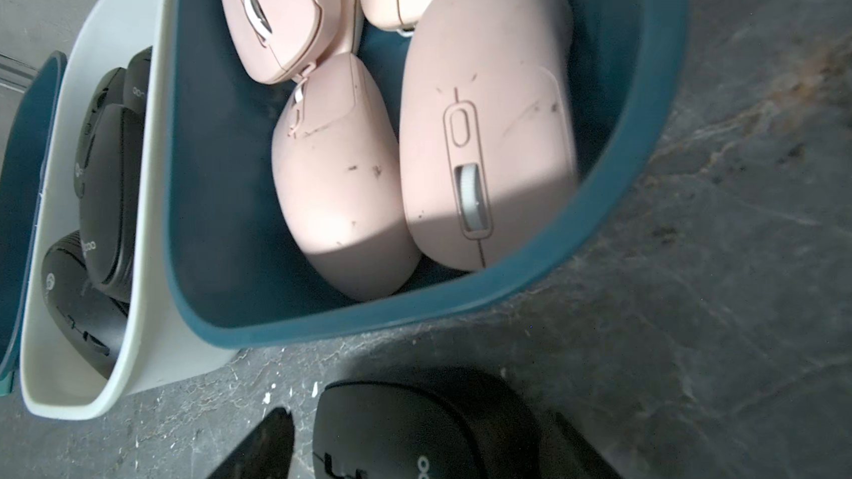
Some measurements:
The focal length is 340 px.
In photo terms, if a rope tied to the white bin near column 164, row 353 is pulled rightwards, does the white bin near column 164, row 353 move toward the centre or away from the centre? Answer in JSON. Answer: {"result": "toward the centre"}
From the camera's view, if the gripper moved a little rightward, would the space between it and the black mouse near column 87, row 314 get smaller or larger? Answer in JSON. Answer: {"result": "larger"}
